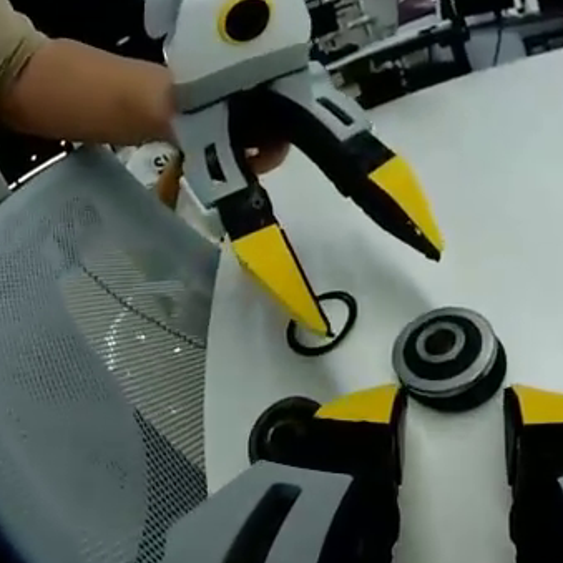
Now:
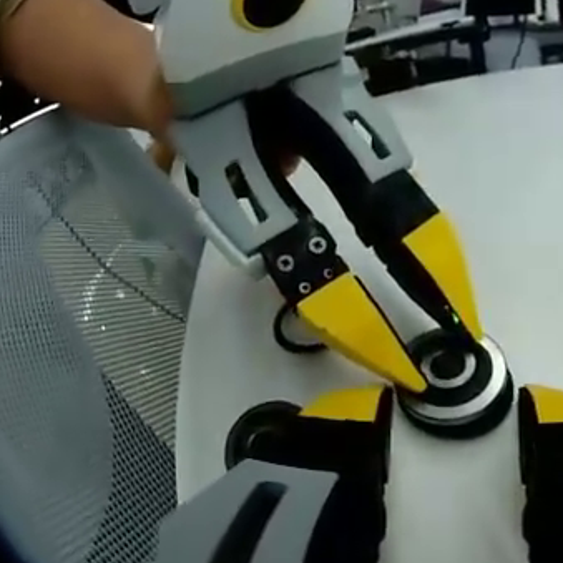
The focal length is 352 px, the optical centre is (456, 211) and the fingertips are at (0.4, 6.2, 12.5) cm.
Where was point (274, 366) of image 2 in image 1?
[289, 369]
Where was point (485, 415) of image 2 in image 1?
[475, 386]
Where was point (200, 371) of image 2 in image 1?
[221, 377]
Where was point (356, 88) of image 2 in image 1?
[324, 83]
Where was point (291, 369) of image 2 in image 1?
[305, 371]
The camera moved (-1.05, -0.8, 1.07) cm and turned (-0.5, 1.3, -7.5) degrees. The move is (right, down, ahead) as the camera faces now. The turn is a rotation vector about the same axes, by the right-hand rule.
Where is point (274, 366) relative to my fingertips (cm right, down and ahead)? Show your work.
In image 1: (289, 369)
Lens distortion: too large to triangulate
Depth by eye ≈ 14.2 cm
Right of the camera ≈ -8.8 cm
Down from the camera ≈ 7.5 cm
From the fingertips = (right, down, depth) - fingertips = (-8.8, 7.5, 14.2) - (0.4, 6.2, 12.5) = (-9.2, 1.3, 1.7) cm
Would the fingertips close on that exact spot? no
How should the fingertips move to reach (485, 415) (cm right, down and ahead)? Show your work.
In image 1: (475, 386)
Lens distortion: too large to triangulate
Depth by eye ≈ 10.8 cm
Right of the camera ≈ 1.0 cm
Down from the camera ≈ 7.2 cm
From the fingertips = (right, down, depth) - fingertips = (1.0, 7.2, 10.8) - (0.4, 6.2, 12.5) = (0.6, 1.0, -1.7) cm
Would the fingertips close on that exact spot? yes
